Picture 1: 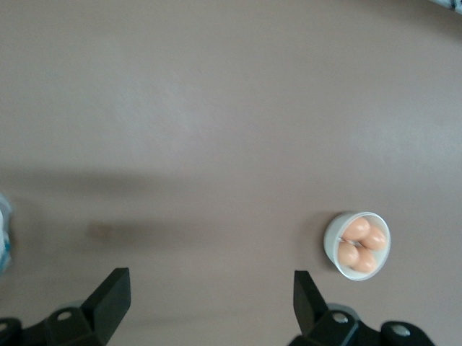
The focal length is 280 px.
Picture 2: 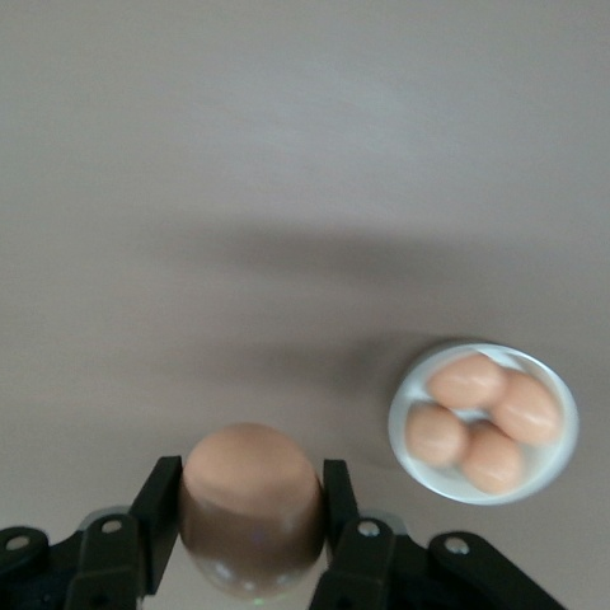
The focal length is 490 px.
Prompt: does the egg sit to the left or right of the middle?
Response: Right.

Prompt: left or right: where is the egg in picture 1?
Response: Right.

